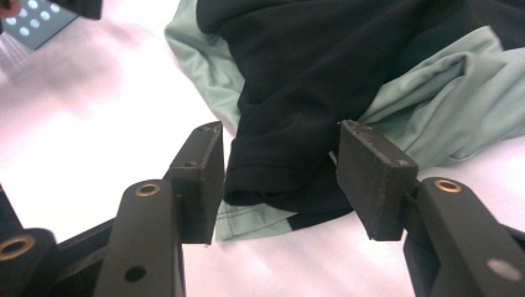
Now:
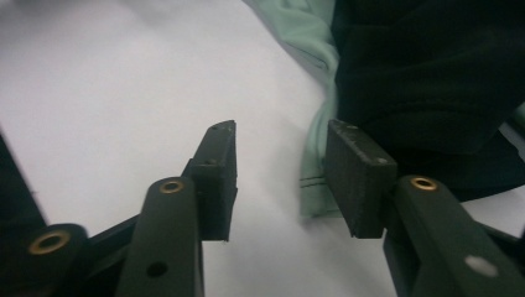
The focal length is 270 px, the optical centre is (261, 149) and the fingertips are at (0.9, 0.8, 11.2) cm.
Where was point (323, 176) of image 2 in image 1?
[230, 210]
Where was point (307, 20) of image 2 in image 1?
[227, 94]
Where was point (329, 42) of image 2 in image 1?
[236, 113]
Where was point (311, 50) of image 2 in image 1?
[225, 118]
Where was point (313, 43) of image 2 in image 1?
[226, 114]
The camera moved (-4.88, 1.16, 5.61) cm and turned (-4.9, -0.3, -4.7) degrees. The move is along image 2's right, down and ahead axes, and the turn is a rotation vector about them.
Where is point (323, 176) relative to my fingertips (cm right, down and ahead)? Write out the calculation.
Match in image 1: (230, 210)
Lens distortion: small
Corrected for the turn = (230, 210) rotated by (4.9, 0.3, 4.7) degrees = (228, 184)
Disparity in x = 228 - 323 = -95 px
Pixels from centre = 228 - 261 = -33 px
Depth = (focal length * move right - pixels from centre * move ahead) / disparity = (270 * (-4.88) - (-33) * 5.61) / (-95) = (-1317.6 - (-185.13)) / (-95) = -1132.47 / (-95) = 11.9 cm
Right of the camera = (x - centre x) * depth / focal length = (323 - 261) * 11.9 / 270 = 2.7 cm
Down from the camera = (y - centre y) * depth / focal length = (176 - 149) * 11.9 / 270 = 1.2 cm
From the fingertips = (right, down, depth) - fingertips = (2.7, 1.2, 11.9) - (0.9, 0.8, 11.2) = (1.8, 0.4, 0.7) cm
Between the fingers? maybe
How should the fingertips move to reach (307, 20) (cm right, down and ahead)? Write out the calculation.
Match in image 1: (227, 94)
Lens distortion: small
Corrected for the turn = (227, 94) rotated by (4.9, 0.3, 4.7) degrees = (233, 67)
Disparity in x = 233 - 307 = -74 px
Pixels from centre = 233 - 261 = -28 px
Depth = (focal length * move right - pixels from centre * move ahead) / disparity = (270 * (-4.88) - (-28) * 5.61) / (-74) = (-1317.6 - (-157.08)) / (-74) = -1160.52 / (-74) = 15.7 cm
Right of the camera = (x - centre x) * depth / focal length = (307 - 261) * 15.7 / 270 = 2.7 cm
Down from the camera = (y - centre y) * depth / focal length = (20 - 149) * 15.7 / 270 = -7.5 cm
From the fingertips = (right, down, depth) - fingertips = (2.7, -7.5, 15.7) - (0.9, 0.8, 11.2) = (1.8, -8.3, 4.5) cm
Between the fingers? no
